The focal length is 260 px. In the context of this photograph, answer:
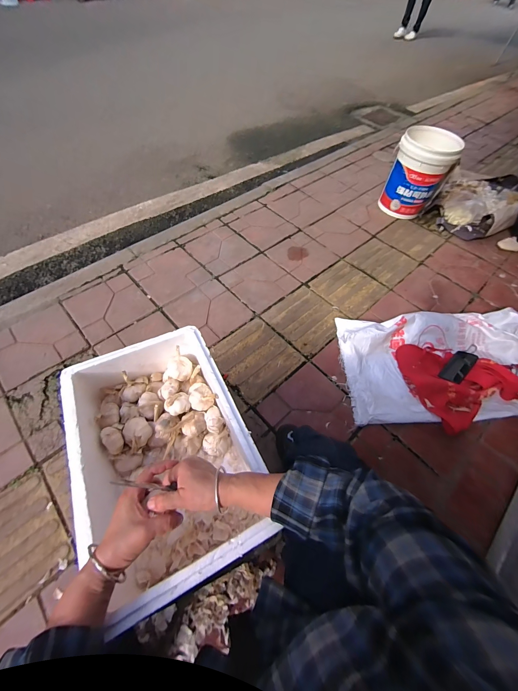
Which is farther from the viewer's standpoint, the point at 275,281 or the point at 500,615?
the point at 275,281

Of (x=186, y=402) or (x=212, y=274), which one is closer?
(x=186, y=402)

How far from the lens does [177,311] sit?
117.2 centimetres

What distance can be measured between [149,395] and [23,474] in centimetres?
61.5

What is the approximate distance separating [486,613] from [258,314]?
1.071 metres

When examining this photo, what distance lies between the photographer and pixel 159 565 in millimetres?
468

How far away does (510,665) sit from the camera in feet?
0.476

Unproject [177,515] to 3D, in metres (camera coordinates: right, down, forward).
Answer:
(-0.115, 0.242, 0.373)

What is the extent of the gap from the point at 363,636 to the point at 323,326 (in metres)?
1.018

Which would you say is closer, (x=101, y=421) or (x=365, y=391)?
(x=101, y=421)

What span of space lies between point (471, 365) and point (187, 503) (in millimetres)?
1123

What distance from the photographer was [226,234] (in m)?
1.457

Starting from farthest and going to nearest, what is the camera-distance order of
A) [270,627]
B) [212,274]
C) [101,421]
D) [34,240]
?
[34,240]
[212,274]
[101,421]
[270,627]

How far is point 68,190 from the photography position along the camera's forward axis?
5.570 feet

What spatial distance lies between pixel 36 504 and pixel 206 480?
775mm

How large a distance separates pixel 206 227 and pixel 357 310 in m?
0.948

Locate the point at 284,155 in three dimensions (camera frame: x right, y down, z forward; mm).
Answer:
(208, -1555, 2143)

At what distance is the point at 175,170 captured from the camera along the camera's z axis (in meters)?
1.867

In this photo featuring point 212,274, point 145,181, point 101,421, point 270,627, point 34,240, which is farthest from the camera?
point 145,181

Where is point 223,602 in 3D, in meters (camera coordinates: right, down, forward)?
(-0.092, 0.658, 0.671)

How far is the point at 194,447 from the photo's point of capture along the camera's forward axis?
23.06 inches

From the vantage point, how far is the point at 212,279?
1.279 m

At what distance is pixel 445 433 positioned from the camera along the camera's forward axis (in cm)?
93.7
